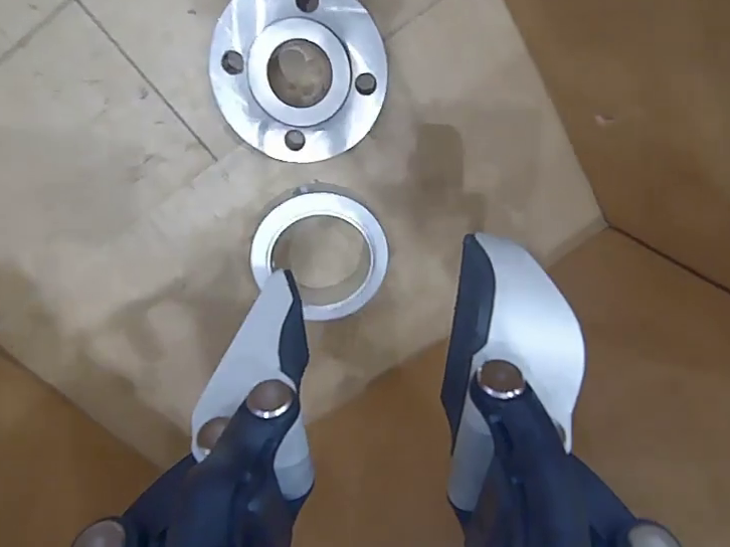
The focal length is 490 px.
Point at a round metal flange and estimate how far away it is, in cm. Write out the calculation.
Pixel: (295, 9)
Edges: (209, 77), (385, 58)
Size in pixels = √((385 - 209)² + (77 - 58)²) = 177 px
Actual size ≈ 5.7 cm
Depth = focal length · actual size / size in pixels = 490 · 5.7 / 177 = 15.8 cm
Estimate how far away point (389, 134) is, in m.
0.176
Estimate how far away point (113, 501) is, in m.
0.186
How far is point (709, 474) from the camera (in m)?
0.118
